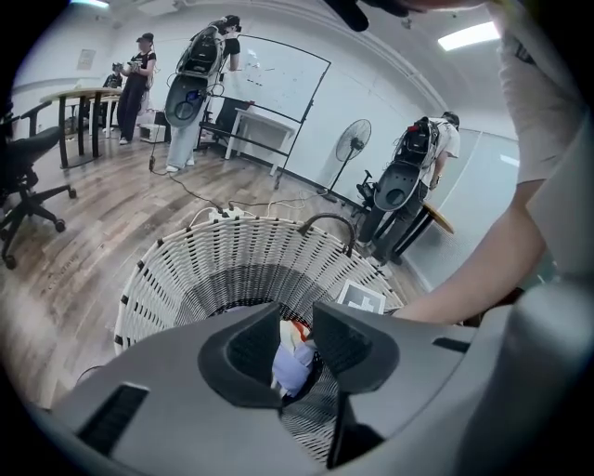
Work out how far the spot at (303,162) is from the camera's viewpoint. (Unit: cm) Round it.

~243 centimetres

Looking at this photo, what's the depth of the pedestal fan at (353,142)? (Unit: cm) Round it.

~192 centimetres

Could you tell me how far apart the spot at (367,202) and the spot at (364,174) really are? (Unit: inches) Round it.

~29 inches

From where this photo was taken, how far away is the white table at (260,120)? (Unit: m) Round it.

~1.60 metres

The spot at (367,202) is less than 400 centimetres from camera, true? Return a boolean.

true

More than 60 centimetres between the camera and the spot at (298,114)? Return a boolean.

true

